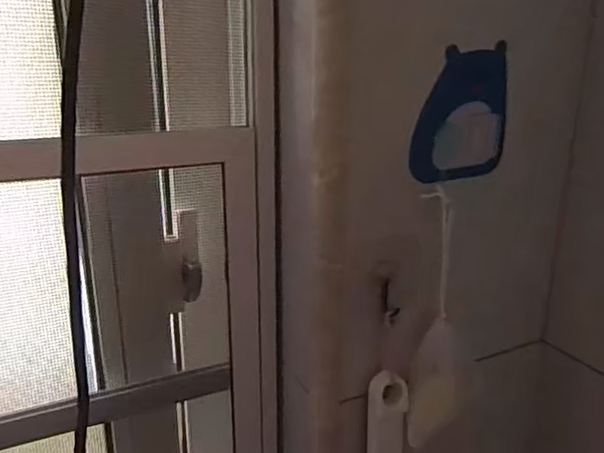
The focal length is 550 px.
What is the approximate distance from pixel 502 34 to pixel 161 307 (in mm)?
339

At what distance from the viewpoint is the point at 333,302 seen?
1.305ft

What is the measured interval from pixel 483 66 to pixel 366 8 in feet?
0.36

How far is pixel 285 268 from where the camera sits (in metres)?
0.45

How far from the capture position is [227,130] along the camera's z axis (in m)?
0.41

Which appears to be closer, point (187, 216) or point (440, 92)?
point (440, 92)

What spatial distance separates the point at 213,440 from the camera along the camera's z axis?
0.57 metres

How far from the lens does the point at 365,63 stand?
357 mm

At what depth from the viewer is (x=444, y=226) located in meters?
0.41

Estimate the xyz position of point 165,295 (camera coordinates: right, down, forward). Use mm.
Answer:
(-113, 57, 456)

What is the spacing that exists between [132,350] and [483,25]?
1.212 feet

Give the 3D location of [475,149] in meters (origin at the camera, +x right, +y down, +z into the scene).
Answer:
(0.131, -0.058, 0.414)

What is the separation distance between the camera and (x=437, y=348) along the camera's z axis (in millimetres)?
428

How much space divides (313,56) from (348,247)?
0.432 ft

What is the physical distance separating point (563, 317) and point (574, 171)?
5.18 inches

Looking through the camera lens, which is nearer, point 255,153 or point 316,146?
point 316,146

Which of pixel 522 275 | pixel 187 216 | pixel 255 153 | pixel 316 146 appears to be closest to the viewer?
pixel 316 146

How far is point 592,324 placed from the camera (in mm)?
474

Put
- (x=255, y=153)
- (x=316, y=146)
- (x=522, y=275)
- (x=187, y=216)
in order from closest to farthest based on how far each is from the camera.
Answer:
1. (x=316, y=146)
2. (x=255, y=153)
3. (x=187, y=216)
4. (x=522, y=275)

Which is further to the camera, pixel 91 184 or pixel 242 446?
pixel 242 446

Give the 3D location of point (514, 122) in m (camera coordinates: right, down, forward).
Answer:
(0.195, -0.096, 0.504)

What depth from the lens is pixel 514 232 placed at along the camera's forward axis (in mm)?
527

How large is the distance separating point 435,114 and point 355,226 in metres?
0.10
